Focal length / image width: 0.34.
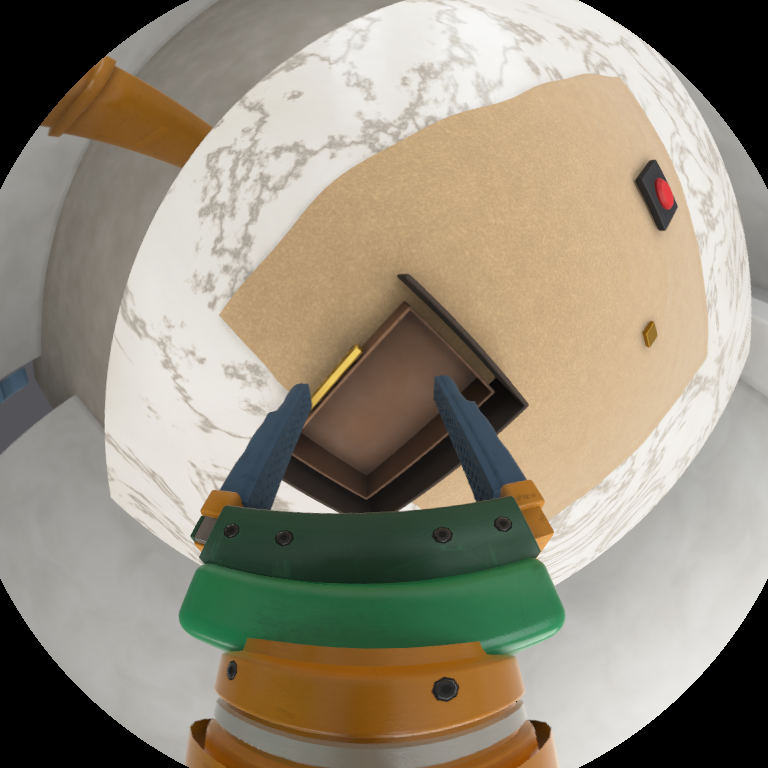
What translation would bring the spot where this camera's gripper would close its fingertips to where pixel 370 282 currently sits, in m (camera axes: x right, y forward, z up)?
(-0.004, 0.051, 0.095)

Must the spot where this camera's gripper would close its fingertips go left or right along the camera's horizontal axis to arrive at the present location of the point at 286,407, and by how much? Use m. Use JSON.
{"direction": "left", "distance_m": 0.044}

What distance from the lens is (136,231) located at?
696 mm

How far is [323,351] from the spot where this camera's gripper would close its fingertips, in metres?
0.096

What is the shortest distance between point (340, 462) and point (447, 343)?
18.0cm

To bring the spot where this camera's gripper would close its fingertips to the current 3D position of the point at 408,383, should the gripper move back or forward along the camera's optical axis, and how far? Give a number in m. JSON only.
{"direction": "forward", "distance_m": 0.086}

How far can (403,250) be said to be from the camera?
8.20 inches

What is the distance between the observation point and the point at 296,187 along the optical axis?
7.16 inches

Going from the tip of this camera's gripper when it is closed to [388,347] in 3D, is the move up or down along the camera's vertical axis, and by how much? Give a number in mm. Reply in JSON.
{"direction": "up", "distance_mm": 38}

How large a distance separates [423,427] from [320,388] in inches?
4.81

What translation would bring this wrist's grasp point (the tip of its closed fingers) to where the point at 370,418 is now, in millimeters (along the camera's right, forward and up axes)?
(-6, 101, -31)

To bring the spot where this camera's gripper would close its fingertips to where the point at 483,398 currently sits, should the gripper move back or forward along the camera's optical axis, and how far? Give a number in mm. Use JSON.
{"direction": "forward", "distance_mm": 56}

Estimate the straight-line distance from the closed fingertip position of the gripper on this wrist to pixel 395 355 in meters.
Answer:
0.083

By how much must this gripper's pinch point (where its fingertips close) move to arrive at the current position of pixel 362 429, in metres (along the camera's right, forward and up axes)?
(-0.015, 0.107, -0.044)

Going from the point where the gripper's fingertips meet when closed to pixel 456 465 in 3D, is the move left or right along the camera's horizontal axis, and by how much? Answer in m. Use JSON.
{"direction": "right", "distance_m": 0.075}

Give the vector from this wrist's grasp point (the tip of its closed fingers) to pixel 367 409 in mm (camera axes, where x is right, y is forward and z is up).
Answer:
(-9, 97, -21)

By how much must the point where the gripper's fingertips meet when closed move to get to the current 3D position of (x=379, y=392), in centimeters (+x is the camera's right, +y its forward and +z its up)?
(0.4, 8.9, -0.4)

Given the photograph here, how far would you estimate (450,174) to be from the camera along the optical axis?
6.99 inches

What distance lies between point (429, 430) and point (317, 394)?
0.120 m

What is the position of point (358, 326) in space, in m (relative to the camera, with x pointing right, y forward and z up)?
(-0.023, 0.233, 0.053)
